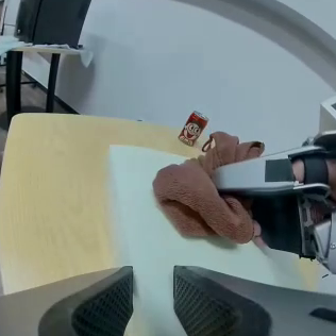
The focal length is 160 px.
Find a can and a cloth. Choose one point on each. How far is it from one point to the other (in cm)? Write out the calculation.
Can: at (194, 129), depth ≈ 40.6 cm
Cloth: at (200, 197), depth ≈ 13.4 cm
Offset across the image ≈ 18.0 cm
Depth offset = 40.6 - 13.4 = 27.2 cm
Distance = √(offset across the image² + depth offset²) = √(18.0² + 27.2²) = 32.6 cm
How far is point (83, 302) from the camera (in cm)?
5.9
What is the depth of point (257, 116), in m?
0.80
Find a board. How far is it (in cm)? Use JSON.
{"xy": [136, 205], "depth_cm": 14.6}
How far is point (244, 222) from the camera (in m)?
0.14
